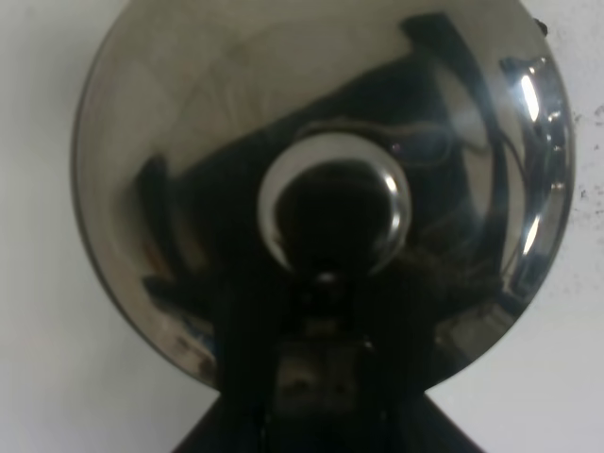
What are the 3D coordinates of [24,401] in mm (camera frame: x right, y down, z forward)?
(-106, 68, 221)

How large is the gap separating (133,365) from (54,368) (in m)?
0.03

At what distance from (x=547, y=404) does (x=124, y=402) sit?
0.16m

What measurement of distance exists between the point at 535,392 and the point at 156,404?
0.14 m

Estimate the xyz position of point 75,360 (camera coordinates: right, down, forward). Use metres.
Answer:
(-0.084, 0.051, 0.218)

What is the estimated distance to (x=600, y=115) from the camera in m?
0.19

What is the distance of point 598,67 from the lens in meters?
0.19

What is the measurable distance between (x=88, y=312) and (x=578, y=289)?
17.6cm

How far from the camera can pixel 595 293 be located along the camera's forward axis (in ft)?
0.66

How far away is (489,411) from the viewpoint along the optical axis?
0.21 metres

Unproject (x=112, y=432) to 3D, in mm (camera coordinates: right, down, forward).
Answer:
(-72, 80, 221)

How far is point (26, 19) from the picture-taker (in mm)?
200

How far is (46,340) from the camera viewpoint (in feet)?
0.71

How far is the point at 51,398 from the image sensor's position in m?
0.22

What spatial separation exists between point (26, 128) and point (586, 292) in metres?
0.20

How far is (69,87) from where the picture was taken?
20.3 cm

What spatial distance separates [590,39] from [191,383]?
0.602 feet

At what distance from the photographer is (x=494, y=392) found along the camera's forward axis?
20.9 cm
